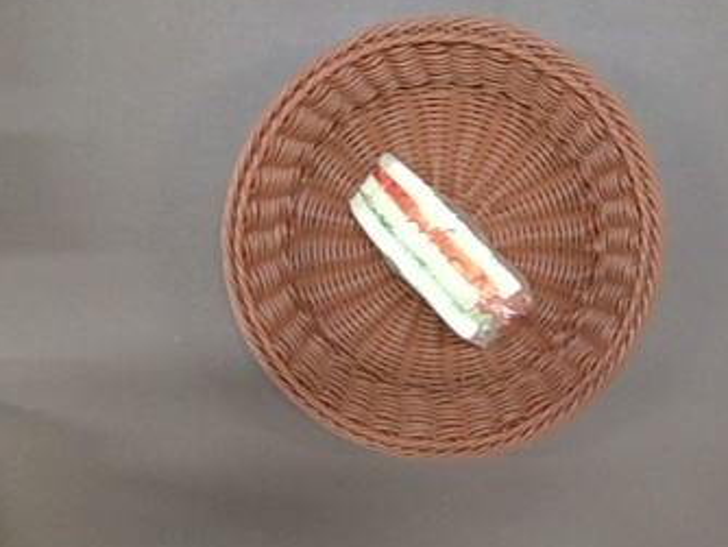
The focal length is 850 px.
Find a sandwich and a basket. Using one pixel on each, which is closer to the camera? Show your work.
Sandwich: at (443, 251), depth ≈ 52.3 cm
Basket: at (338, 356), depth ≈ 62.2 cm
Depths: 52.3 < 62.2
Closer to the camera: sandwich
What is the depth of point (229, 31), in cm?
58.7
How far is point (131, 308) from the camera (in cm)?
63.1
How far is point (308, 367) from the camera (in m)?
0.602
